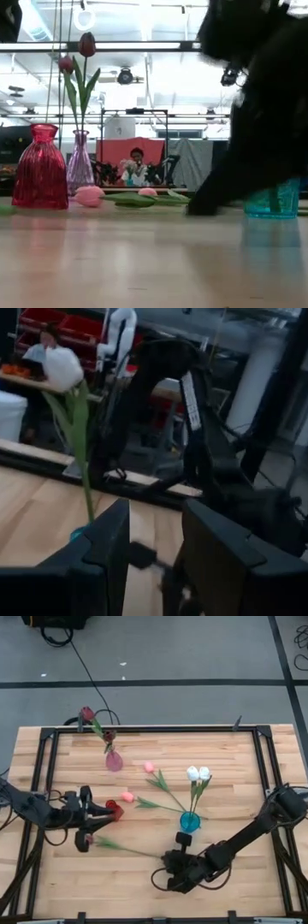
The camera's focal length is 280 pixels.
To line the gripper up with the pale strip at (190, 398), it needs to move 8 cm right.
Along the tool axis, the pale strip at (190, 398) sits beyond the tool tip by 34 cm.
